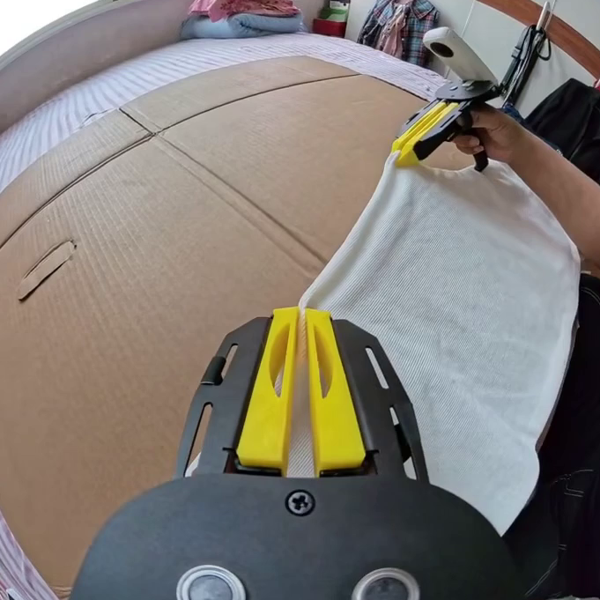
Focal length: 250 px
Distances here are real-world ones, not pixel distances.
Query: Measure the straight-line distance from the point at 285,205 to the point at 466,343.
Result: 11.1 in
Query: The point at 285,205 or the point at 181,318: which one is farther away from the camera?
Result: the point at 285,205
Query: The point at 100,139 or the point at 259,290, farther from camera?
Result: the point at 100,139
Query: Depth of the point at 466,343 from the viewer?
Result: 9.5 in
